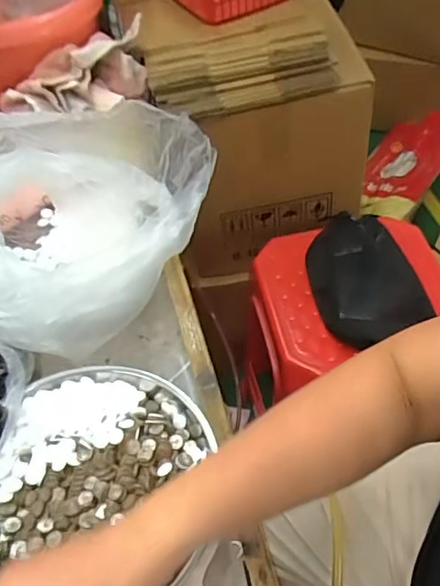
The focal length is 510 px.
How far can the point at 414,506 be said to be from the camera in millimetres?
431

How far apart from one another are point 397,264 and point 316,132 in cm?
25.9

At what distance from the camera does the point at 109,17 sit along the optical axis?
0.819 metres

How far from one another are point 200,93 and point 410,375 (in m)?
0.544

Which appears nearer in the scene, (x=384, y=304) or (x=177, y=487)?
(x=177, y=487)

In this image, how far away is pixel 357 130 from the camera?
866 millimetres

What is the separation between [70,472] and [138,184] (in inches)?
11.60

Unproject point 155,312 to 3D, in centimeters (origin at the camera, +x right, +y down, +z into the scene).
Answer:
(-6.8, 2.5, 57.3)

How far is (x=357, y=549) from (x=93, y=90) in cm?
63.7

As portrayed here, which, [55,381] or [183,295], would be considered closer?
[55,381]

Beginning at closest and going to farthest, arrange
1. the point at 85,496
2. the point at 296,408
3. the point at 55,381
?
the point at 296,408 → the point at 85,496 → the point at 55,381

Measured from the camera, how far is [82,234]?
0.600 meters

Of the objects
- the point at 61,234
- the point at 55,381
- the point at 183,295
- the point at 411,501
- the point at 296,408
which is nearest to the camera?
the point at 296,408

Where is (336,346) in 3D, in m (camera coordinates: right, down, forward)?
(0.166, 0.077, 0.705)

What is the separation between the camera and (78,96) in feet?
2.402

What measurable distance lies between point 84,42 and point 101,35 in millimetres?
23

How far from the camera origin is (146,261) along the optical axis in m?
0.500

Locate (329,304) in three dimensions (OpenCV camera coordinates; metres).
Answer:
(0.157, 0.020, 0.717)

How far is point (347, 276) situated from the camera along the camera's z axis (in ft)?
2.391

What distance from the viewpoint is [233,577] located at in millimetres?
373

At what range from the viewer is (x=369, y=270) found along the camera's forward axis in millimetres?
727

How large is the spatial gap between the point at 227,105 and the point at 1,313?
455mm

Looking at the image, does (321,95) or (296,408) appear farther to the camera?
(321,95)
